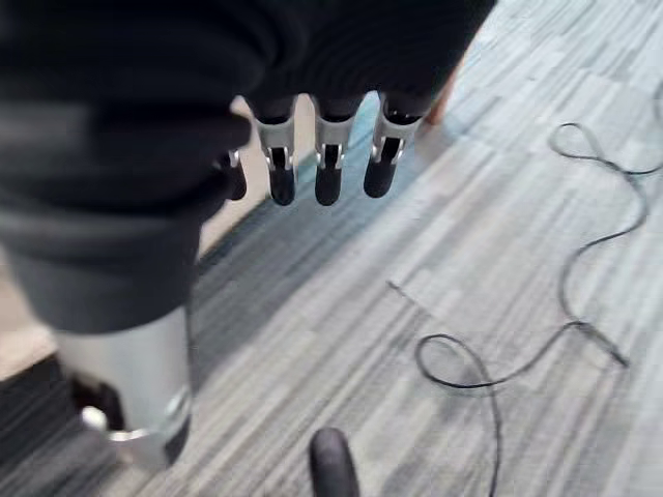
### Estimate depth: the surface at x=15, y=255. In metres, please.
0.061 metres

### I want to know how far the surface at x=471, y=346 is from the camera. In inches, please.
23.8 inches

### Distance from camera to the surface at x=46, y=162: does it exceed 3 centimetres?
yes

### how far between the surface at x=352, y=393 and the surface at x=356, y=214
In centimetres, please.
40.4 centimetres

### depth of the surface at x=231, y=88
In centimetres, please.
6.2 centimetres

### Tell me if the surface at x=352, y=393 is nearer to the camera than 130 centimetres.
yes

